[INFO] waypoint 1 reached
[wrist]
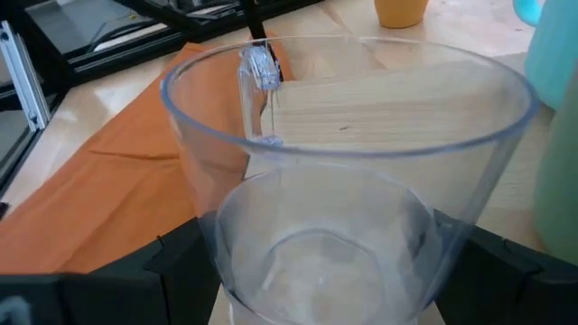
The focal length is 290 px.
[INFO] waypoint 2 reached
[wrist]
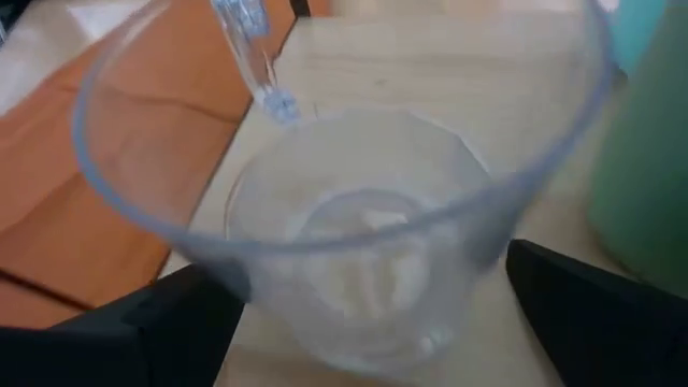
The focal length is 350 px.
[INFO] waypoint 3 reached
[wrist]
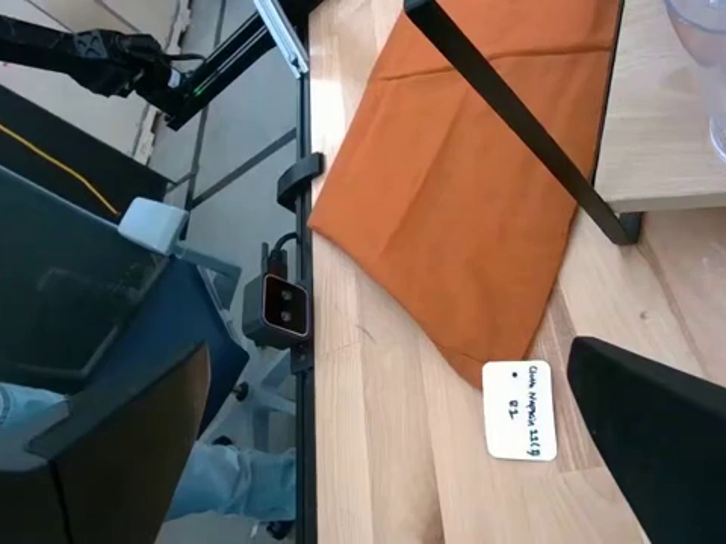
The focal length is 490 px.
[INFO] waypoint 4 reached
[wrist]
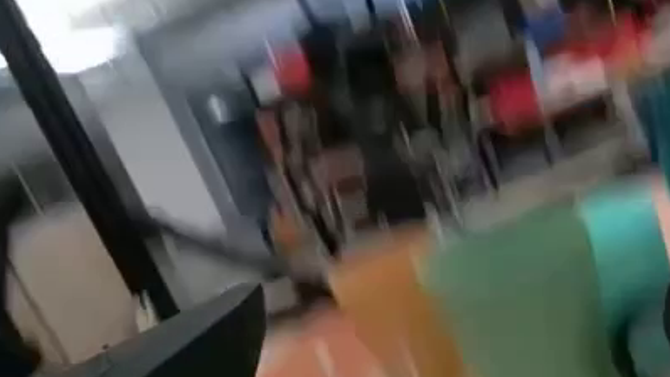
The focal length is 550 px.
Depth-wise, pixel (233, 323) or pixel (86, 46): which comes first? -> pixel (233, 323)
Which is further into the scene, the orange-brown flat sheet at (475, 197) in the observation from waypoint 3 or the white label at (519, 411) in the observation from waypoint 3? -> orange-brown flat sheet
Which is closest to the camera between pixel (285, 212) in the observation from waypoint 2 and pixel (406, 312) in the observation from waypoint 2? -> pixel (406, 312) in the observation from waypoint 2
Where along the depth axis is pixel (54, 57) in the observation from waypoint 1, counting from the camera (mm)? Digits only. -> 446
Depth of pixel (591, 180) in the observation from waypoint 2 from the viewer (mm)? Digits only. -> 120
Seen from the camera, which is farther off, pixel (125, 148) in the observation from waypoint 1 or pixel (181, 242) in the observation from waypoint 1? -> pixel (125, 148) in the observation from waypoint 1
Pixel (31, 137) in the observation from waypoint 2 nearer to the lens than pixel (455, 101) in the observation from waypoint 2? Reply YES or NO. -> NO.
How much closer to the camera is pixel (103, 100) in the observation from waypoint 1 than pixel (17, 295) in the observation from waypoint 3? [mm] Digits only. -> 755
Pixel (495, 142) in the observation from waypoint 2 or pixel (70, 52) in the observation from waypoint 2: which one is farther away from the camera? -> pixel (70, 52) in the observation from waypoint 2
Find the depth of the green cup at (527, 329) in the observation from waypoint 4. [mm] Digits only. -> 220
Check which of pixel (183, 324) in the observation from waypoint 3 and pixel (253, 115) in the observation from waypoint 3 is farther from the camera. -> pixel (253, 115) in the observation from waypoint 3
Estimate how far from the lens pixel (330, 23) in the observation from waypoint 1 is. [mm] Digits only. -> 383
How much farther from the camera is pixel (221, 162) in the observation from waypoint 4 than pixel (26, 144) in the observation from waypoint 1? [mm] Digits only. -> 4830
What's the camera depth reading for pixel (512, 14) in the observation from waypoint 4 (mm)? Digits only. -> 4083
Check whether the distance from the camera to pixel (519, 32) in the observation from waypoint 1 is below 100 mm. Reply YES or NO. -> NO.
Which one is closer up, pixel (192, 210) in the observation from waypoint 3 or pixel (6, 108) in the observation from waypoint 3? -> pixel (6, 108) in the observation from waypoint 3
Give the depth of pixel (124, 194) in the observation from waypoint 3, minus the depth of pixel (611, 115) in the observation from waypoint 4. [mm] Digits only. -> -1464
